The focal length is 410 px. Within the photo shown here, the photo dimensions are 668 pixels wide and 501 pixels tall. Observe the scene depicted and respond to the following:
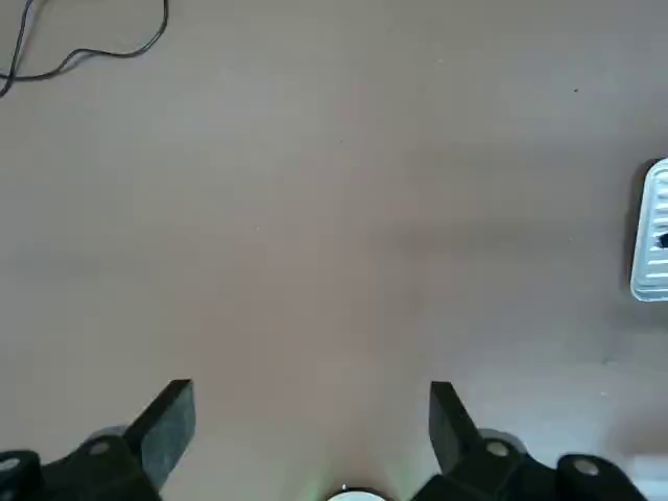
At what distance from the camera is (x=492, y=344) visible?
0.61m

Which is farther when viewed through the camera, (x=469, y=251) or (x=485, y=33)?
(x=469, y=251)

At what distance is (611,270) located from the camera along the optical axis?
1.868 feet

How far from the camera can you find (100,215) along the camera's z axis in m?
0.59

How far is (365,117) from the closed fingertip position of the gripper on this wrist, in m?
0.44

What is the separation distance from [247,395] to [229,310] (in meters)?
0.15

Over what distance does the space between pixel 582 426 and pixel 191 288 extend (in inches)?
25.84

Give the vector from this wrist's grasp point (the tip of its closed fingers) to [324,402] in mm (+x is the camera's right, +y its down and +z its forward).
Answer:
(-11, 188, 503)

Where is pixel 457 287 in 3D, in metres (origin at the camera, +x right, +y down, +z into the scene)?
(0.177, 0.045, 0.589)

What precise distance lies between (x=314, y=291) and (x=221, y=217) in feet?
0.56

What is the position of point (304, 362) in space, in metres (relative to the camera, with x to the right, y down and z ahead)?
(-0.050, 0.168, 0.639)

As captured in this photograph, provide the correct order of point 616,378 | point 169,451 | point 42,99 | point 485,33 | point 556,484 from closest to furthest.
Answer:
point 556,484
point 169,451
point 485,33
point 42,99
point 616,378

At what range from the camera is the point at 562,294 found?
584 millimetres

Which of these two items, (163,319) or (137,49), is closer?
(137,49)

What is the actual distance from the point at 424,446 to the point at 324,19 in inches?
25.82

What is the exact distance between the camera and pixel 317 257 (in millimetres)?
587

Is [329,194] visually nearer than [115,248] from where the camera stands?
Yes

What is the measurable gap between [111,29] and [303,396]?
1.924 feet

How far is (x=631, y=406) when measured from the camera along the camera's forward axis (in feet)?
2.06

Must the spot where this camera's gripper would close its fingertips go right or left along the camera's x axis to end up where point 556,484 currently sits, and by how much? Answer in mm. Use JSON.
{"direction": "right", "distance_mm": 58}

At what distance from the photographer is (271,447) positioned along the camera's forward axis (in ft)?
2.27

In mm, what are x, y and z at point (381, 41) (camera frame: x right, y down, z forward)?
(57, -268, 501)

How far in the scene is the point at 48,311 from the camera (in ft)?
2.09

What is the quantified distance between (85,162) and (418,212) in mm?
472

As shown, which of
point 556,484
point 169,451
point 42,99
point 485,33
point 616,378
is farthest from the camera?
point 616,378

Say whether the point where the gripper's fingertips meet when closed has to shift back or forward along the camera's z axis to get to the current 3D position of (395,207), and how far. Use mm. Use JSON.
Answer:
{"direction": "forward", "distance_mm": 404}

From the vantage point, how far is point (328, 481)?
2.315ft
